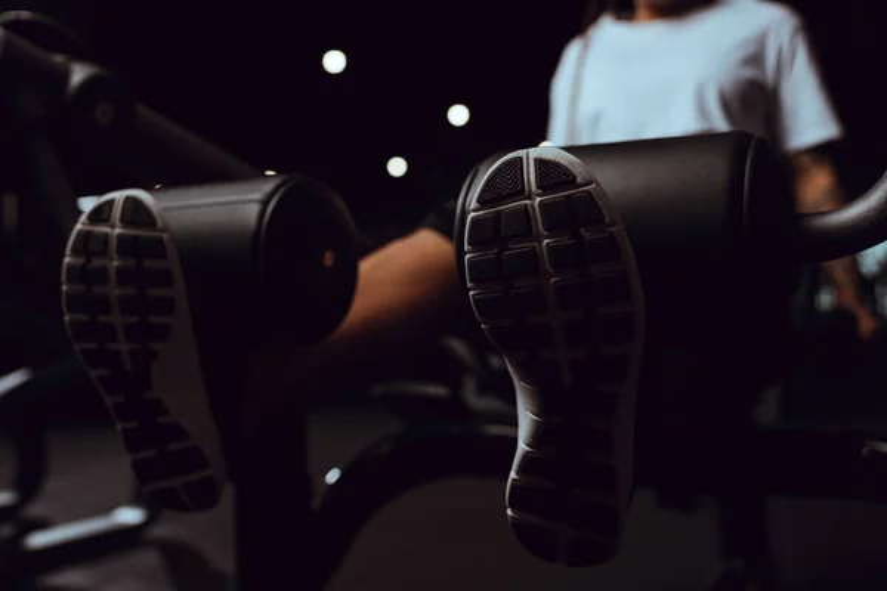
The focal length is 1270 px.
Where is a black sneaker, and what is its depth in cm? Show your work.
Pixel: (561, 346)
Endpoints: (534, 148), (587, 565)
Apparent span = sqrt((587 - 534)**2 + (565 - 148)**2) = 420 px
Actual span ~ 27.5 cm
Depth = focal length * actual span / apparent span = 1270 * 27.5 / 420 = 83.2 cm
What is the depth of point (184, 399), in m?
0.915
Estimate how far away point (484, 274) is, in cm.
83.5
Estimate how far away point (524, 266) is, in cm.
82.5
